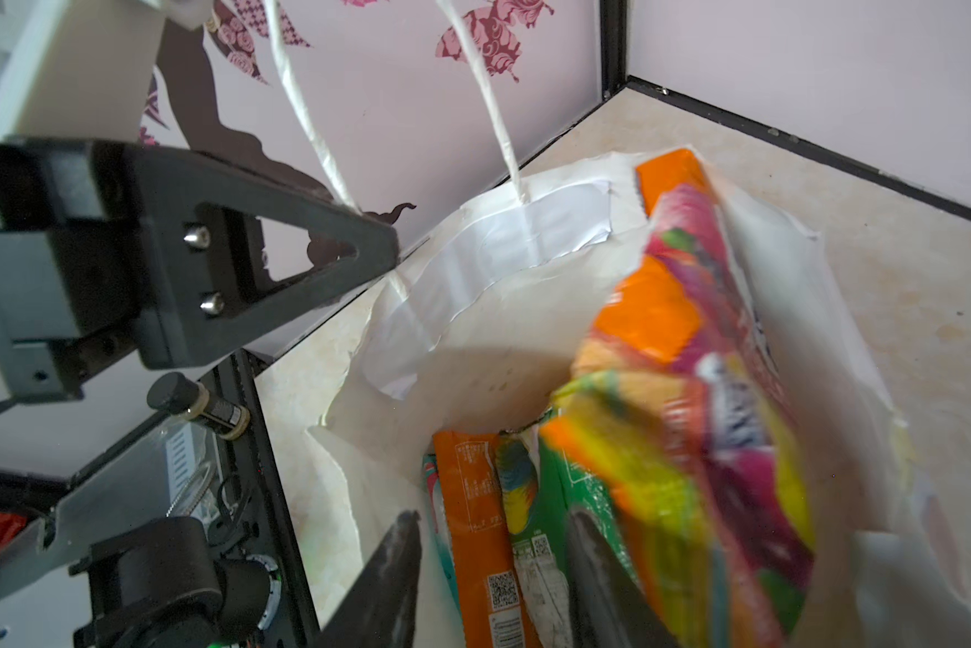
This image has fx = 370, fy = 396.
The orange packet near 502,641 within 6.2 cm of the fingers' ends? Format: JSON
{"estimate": false}

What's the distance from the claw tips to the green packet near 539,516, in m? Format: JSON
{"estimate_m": 0.109}

